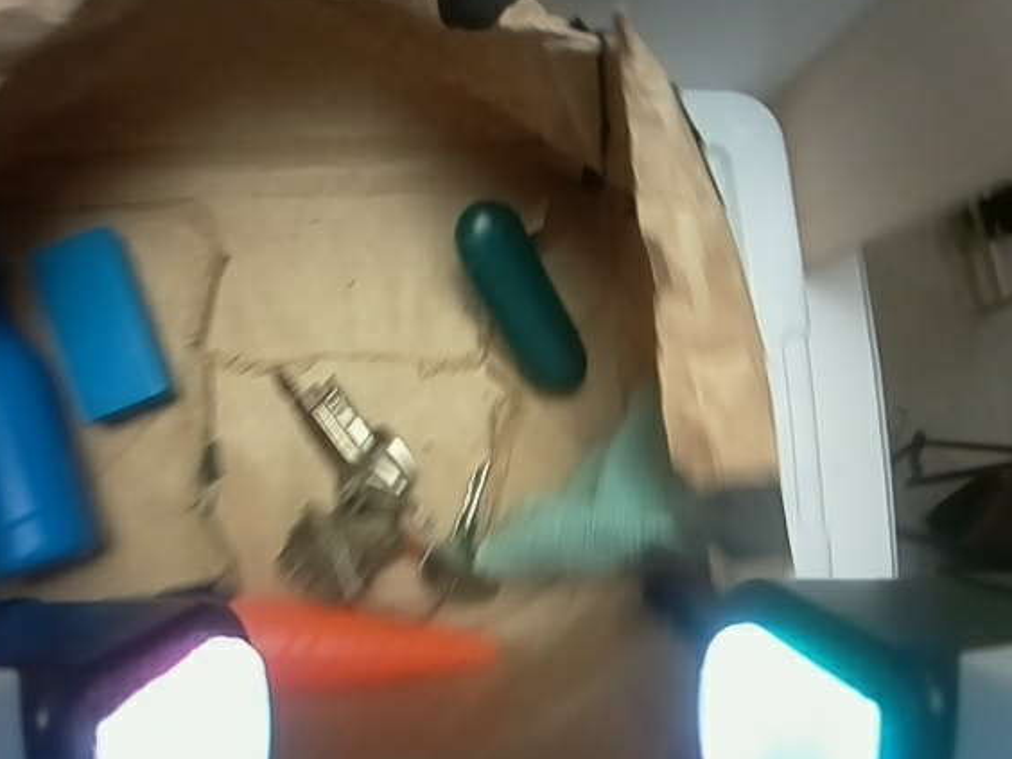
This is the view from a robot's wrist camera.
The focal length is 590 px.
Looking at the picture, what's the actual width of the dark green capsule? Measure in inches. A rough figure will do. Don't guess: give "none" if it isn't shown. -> 1 in
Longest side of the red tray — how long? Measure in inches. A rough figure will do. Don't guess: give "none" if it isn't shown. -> none
